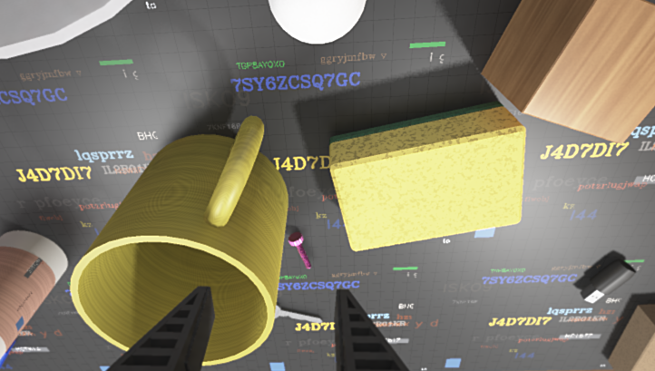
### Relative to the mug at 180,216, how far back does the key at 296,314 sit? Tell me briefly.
Something like 14.3 centimeters.

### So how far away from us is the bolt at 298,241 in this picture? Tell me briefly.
Close to 24.6 centimeters.

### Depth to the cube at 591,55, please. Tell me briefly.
I'd estimate 14.3 centimeters.

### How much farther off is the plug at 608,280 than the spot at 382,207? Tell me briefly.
Just about 6.5 centimeters.

